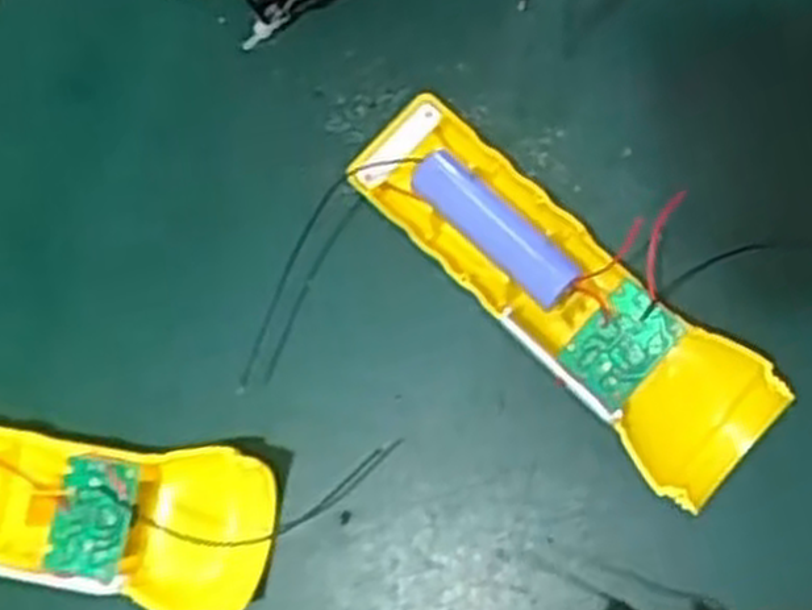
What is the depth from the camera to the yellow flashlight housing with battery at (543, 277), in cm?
35.8
